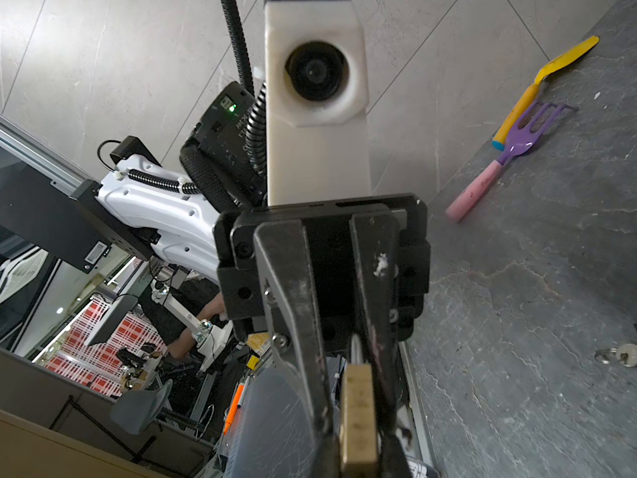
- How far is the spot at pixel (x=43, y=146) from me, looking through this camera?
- 28.9 inches.
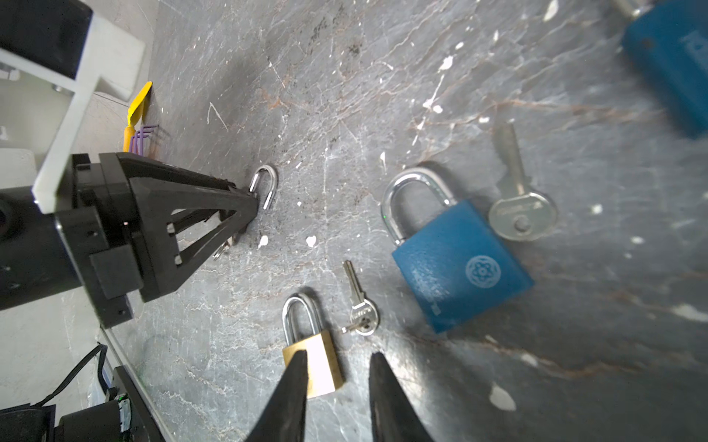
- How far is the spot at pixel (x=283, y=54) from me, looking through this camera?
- 7.9 inches.
